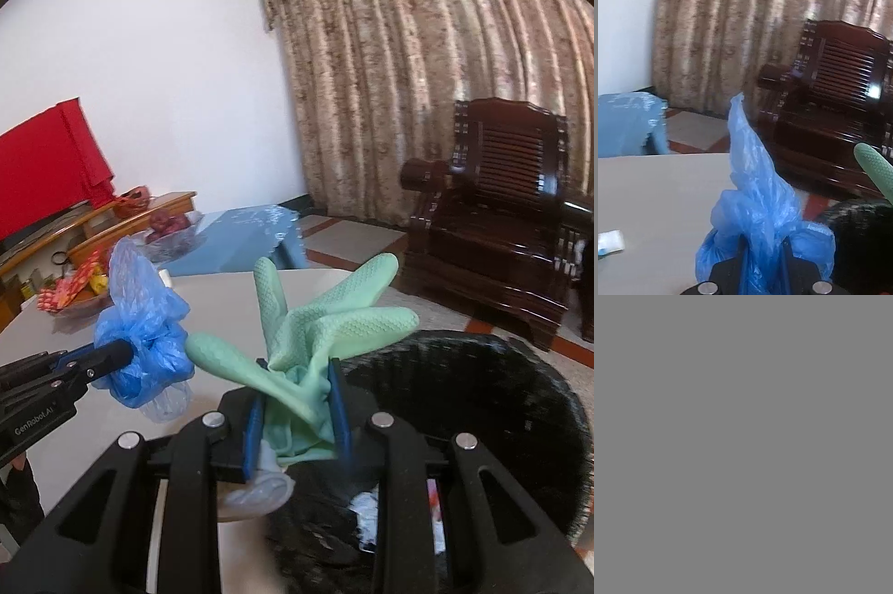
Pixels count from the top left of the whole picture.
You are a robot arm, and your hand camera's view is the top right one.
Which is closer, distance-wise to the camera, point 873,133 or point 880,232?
point 880,232

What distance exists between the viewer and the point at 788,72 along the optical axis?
1177 millimetres

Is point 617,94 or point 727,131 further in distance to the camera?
point 727,131

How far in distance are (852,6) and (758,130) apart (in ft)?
3.94

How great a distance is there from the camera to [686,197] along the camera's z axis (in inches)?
15.64

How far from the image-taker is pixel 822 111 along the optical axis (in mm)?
1551

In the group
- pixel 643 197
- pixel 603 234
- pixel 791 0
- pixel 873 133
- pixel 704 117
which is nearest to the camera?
pixel 603 234

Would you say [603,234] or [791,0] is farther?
[791,0]

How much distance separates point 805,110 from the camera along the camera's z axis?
4.872ft

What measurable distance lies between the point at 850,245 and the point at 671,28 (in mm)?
2386

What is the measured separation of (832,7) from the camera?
1.60 meters

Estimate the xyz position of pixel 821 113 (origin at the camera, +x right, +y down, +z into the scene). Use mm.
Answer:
(481, -224, 1501)

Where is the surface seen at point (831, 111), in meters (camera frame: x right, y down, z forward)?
(0.570, -0.250, 1.579)

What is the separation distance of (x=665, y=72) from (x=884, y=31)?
6.552 ft

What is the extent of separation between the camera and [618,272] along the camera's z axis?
24.7 cm

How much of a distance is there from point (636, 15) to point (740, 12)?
1.03 metres

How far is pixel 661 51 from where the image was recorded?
2254 mm

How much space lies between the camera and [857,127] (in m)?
1.34

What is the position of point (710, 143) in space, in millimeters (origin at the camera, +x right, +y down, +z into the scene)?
(-245, -27, 1719)

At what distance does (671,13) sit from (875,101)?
6.459ft

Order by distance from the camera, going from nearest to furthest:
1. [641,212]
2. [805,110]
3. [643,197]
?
1. [641,212]
2. [643,197]
3. [805,110]

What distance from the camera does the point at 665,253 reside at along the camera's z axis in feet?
0.95

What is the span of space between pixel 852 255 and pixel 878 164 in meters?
0.30
